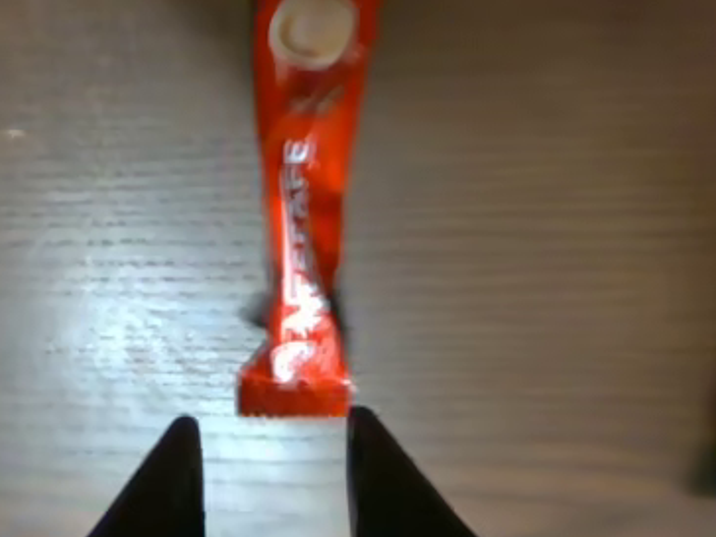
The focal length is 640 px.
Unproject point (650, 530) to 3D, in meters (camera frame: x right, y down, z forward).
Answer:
(0.094, 0.085, 0.229)

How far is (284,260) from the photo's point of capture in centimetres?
15.0

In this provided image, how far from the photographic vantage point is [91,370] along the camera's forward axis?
174mm

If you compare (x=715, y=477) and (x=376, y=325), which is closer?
(x=376, y=325)

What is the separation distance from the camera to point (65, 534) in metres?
0.194

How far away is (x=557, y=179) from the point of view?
0.175 metres

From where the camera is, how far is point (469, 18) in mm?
155

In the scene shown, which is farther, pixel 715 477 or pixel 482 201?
pixel 715 477

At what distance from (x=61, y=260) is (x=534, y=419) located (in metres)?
0.145

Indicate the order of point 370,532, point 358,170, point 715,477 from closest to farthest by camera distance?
point 370,532 < point 358,170 < point 715,477

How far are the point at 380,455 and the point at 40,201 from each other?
118 mm

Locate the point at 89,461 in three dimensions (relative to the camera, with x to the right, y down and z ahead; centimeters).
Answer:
(-8.1, 5.8, 18.5)

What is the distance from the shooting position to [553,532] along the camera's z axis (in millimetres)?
223

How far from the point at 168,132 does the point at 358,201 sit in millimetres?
52

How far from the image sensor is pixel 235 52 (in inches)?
5.83

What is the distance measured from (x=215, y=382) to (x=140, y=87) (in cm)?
8.5

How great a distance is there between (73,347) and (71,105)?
67 mm

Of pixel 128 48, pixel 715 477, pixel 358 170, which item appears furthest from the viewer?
pixel 715 477

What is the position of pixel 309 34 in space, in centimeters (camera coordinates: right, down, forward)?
(-1.0, -5.0, 13.4)

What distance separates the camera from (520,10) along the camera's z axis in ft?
0.514

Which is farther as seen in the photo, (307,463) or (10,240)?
(307,463)

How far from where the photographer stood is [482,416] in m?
0.201

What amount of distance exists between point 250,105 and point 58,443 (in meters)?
0.115
